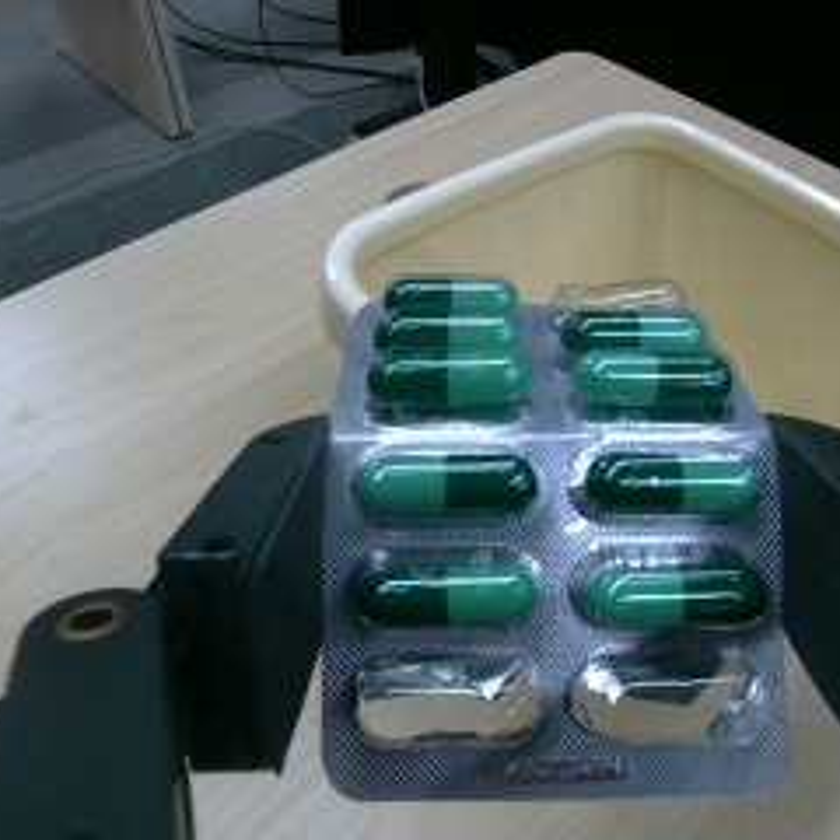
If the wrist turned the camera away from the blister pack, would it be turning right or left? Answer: Left.
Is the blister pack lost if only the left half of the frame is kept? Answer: Yes.
